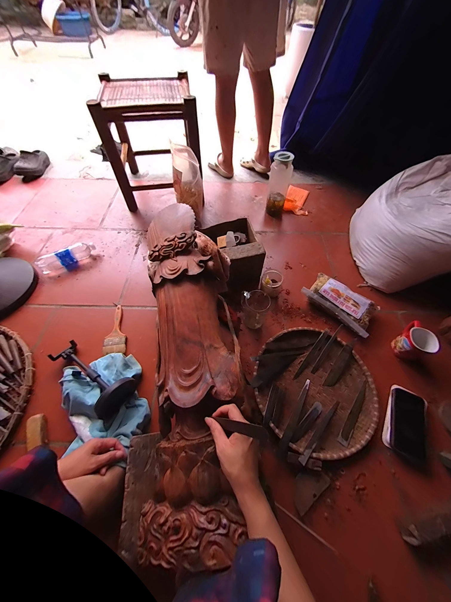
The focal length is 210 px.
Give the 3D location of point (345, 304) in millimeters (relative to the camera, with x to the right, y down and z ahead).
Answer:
(390, 12, 685)

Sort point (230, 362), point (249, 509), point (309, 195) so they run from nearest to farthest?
point (249, 509) → point (230, 362) → point (309, 195)

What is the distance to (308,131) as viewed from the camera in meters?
1.100

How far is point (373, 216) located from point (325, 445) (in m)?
0.781

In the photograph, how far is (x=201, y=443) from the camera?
0.373m

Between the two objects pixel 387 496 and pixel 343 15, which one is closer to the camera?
pixel 387 496

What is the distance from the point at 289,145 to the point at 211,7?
24.70 inches

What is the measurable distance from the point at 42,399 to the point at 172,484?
0.506 meters

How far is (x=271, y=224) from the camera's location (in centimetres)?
100.6

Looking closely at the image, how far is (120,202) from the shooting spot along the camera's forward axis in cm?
106.5

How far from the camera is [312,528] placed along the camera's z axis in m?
0.465

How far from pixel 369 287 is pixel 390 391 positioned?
14.74 inches

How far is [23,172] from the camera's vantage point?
1.157 metres

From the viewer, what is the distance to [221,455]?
13.09 inches

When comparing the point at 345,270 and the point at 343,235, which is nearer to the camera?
the point at 345,270

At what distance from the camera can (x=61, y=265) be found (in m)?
0.837

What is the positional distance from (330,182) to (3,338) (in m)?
1.599

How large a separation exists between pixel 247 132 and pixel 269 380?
202.0cm

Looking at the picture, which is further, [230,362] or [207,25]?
[207,25]

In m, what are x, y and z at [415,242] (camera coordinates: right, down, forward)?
(0.613, -0.190, 0.680)

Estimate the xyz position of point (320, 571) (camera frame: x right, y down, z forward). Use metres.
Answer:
(0.199, 0.565, 0.440)

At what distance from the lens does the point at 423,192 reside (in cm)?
73.9

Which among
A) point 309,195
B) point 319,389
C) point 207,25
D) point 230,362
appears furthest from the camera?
point 309,195
